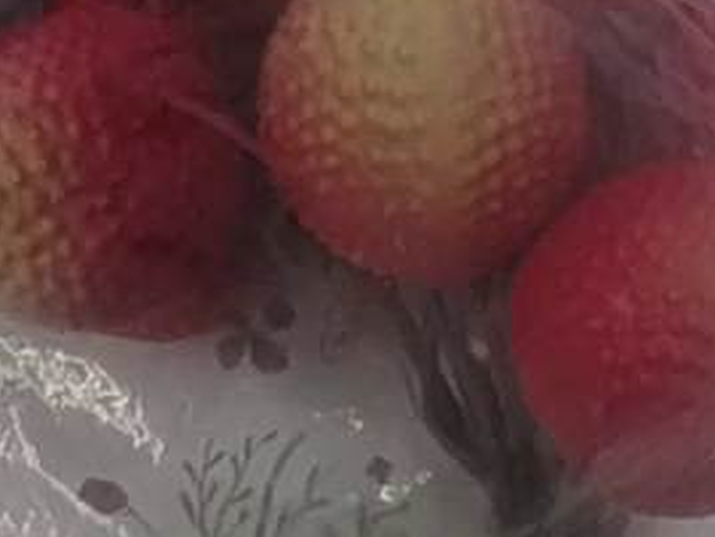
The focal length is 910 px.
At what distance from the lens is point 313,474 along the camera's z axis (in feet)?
0.451

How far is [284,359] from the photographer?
0.145 meters

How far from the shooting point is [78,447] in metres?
0.140

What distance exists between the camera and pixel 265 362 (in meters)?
0.145

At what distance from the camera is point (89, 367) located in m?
0.145

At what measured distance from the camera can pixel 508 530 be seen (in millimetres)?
132

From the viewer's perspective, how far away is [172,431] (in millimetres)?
141
